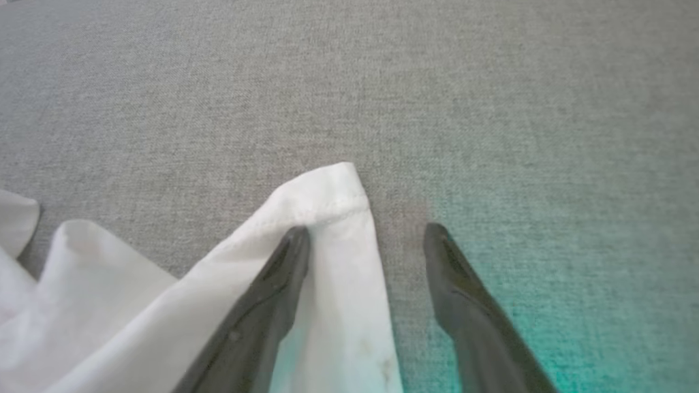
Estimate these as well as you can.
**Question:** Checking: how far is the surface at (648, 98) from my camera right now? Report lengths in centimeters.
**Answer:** About 10.5 centimeters.

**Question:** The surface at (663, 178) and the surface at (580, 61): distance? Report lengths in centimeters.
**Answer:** About 5.3 centimeters.

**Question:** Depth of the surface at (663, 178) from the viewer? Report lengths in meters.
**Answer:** About 0.092 meters.

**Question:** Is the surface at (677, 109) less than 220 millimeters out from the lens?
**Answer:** Yes.

